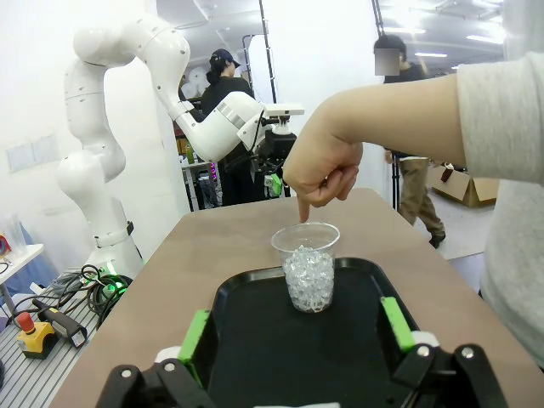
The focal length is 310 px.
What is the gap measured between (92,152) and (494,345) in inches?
34.20

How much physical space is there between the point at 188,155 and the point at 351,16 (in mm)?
2056

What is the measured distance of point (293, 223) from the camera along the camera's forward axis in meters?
0.726

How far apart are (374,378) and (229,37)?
5.176 m

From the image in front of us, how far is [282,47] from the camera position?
1.556 meters

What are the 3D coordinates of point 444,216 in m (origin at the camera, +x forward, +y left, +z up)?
(2.759, -1.785, -0.025)

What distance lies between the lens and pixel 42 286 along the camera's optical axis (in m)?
1.277

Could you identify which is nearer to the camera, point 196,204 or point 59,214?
point 59,214

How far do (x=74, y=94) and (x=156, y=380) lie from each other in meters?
0.760

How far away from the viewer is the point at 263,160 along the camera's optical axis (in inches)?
23.01

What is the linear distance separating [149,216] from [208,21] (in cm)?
327.8

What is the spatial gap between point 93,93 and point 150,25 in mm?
219

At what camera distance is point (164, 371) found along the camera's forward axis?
0.091 meters

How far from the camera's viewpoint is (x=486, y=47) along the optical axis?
4065 mm

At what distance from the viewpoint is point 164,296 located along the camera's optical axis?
0.502 metres

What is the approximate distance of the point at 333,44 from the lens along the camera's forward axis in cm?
154.6

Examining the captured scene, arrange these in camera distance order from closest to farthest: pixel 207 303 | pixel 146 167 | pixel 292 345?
pixel 292 345
pixel 207 303
pixel 146 167

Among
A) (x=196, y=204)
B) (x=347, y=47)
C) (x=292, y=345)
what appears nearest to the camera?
(x=292, y=345)

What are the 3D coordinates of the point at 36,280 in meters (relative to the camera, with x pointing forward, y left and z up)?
(1.747, 1.634, -0.471)

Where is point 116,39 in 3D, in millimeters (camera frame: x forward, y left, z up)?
(566, 338, 393)

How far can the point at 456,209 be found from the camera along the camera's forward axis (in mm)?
2851

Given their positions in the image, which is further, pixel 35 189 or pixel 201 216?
pixel 35 189

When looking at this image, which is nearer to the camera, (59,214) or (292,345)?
(292,345)
